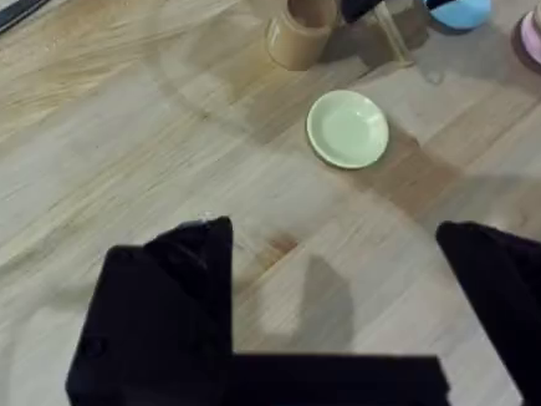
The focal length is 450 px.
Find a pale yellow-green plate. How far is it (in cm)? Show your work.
Pixel: (346, 121)
Edge pixels: (307, 130), (388, 130)
Apparent size = 388 - 307 = 81 px
Physical size ≈ 7.9 cm
Depth = focal length · physical size / apparent size = 450 · 7.9 / 81 = 43.9 cm
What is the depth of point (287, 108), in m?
0.436
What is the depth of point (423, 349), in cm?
39.4
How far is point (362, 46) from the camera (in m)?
0.466
